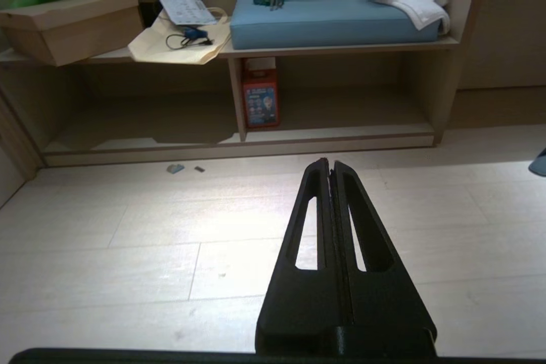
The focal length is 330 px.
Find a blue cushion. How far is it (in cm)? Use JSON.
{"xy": [314, 23], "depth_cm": 106.1}
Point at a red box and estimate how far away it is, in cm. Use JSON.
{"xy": [260, 80], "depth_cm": 128.7}
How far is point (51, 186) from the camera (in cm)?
121.3
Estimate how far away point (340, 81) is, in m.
1.66
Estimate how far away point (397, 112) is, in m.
1.45
